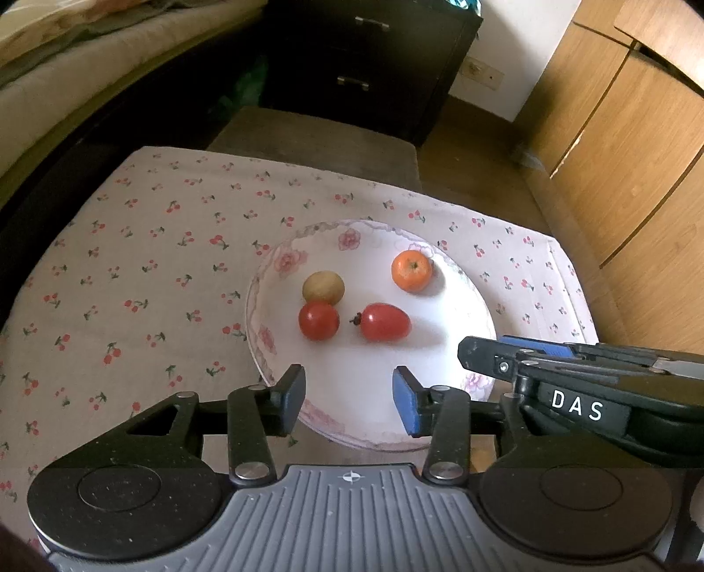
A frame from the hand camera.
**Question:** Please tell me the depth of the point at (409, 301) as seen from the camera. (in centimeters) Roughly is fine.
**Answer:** 27 centimeters.

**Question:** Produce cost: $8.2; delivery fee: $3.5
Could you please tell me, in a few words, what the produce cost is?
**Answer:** It is $8.2.

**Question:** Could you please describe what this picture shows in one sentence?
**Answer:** A black gripper is held over a white floral plate with two red tomatoes, a small orange fruit and a brownish round item, set on a table with a cherry-print cloth in a room with wooden cupboards.

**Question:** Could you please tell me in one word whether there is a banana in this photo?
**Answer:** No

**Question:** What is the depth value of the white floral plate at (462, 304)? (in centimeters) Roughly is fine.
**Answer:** 27 centimeters.

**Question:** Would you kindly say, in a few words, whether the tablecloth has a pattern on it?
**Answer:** Yes, it is patterned.

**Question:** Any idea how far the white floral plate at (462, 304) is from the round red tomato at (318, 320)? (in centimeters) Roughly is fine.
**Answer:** 13 centimeters.

